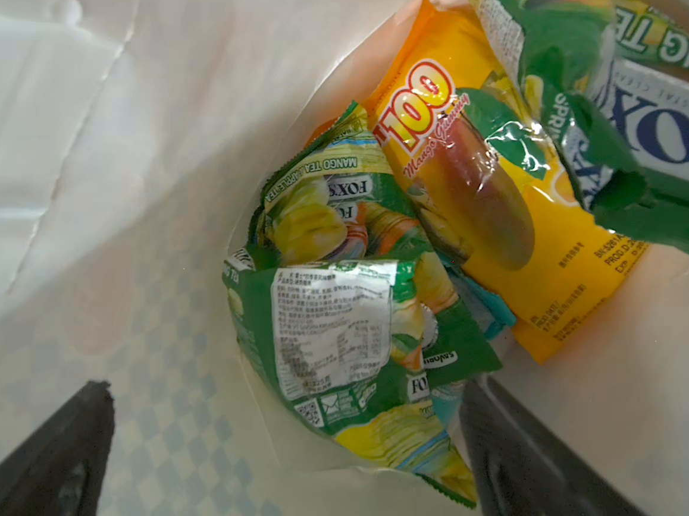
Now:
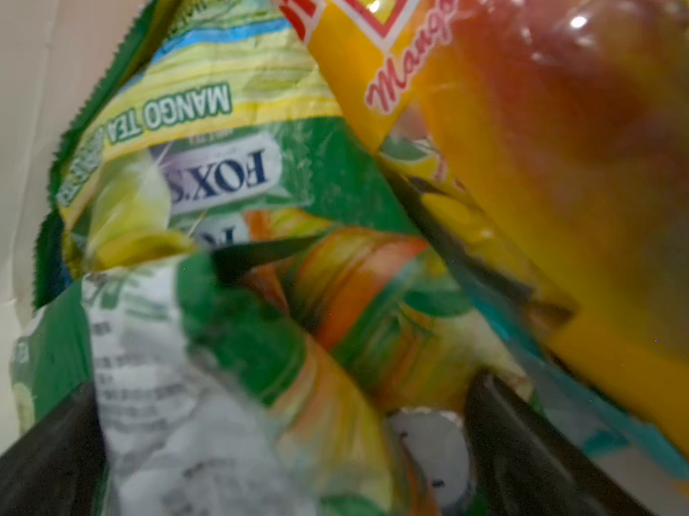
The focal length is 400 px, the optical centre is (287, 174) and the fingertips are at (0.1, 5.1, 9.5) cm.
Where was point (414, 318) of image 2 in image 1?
[413, 249]
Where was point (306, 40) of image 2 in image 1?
[382, 148]
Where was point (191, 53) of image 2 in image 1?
[344, 146]
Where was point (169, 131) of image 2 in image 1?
[332, 170]
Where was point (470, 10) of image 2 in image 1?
[440, 147]
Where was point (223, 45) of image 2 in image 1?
[355, 145]
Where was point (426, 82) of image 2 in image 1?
[424, 168]
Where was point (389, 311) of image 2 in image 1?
[405, 244]
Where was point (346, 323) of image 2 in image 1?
[389, 246]
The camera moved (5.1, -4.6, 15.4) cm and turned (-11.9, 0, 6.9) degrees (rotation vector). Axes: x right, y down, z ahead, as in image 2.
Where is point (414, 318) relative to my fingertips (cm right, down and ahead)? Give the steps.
Match in image 1: (413, 249)
Lens distortion: small
Corrected for the turn = (413, 249) rotated by (11.9, 0, -6.9) degrees = (414, 150)
Shift in y = 150 − 318 = -168 px
Pixels from centre = 150 − 174 = -24 px
Depth = (focal length × move down − pixels from centre × move ahead) ÷ shift = (400 × (-4.6) − (-24) × 15.4) ÷ (-168) = (-1840 − (-369.6)) ÷ (-168) = -1470.4 ÷ (-168) = 8.8 cm
Right of the camera ≈ 2.8 cm
Down from the camera ≈ 3.0 cm
From the fingertips = (right, down, depth) − fingertips = (2.8, 3.0, 8.8) − (0.1, 5.1, 9.5) = (2.7, -2.1, -0.7) cm
Between the fingers? no
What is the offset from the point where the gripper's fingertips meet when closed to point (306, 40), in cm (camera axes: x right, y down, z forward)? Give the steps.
Match in image 1: (382, 148)
Lens distortion: small
Corrected for the turn = (382, 148) rotated by (11.9, 0, -6.9) degrees = (377, 50)
Shift in x = 377 − 306 = 71 px
Pixels from centre = 377 − 287 = 90 px
Depth = (focal length × move right − pixels from centre × move ahead) ÷ shift = (400 × 5.1 − 90 × 15.4) ÷ 71 = (2040 − 1386) ÷ 71 = 654 ÷ 71 = 9.2 cm
Right of the camera ≈ 0.4 cm
Down from the camera ≈ -2.8 cm
From the fingertips = (right, down, depth) − fingertips = (0.4, -2.8, 9.2) − (0.1, 5.1, 9.5) = (0.3, -7.9, -0.3) cm
Between the fingers? no
